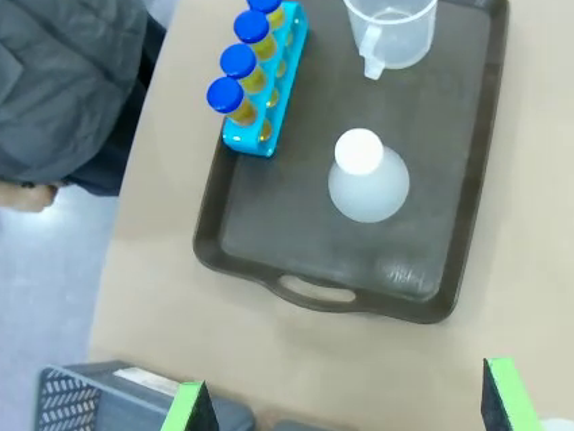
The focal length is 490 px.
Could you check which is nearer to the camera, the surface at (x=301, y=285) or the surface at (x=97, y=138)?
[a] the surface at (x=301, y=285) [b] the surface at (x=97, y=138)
a

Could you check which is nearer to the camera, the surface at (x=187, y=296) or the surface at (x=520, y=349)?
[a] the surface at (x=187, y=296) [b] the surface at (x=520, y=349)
b

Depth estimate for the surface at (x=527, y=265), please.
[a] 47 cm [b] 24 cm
a

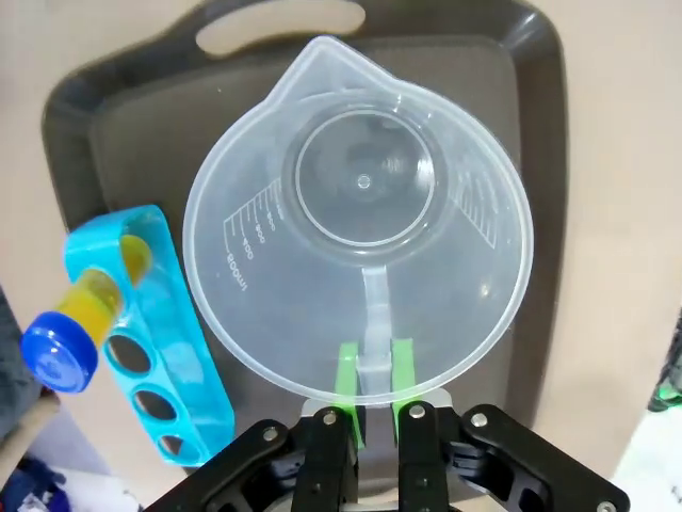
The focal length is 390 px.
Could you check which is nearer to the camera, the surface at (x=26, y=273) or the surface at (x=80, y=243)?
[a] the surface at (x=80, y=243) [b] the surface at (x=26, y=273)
a

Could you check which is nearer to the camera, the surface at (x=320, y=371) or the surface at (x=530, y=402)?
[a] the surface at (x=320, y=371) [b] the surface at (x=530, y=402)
a

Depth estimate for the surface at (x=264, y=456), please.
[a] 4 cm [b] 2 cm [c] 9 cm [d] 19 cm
c

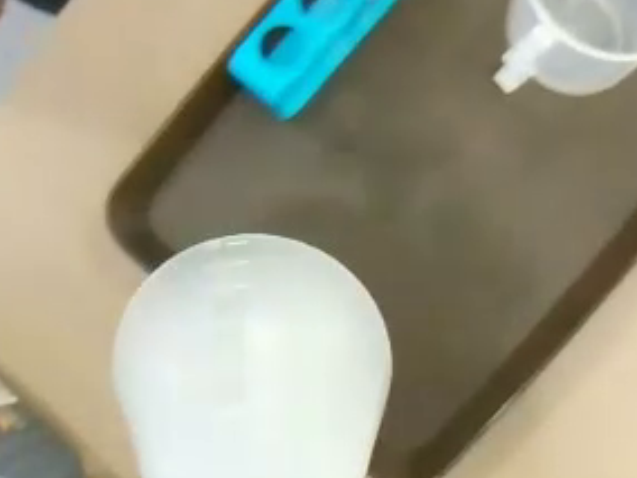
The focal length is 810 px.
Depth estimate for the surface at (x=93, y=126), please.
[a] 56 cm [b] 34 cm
a

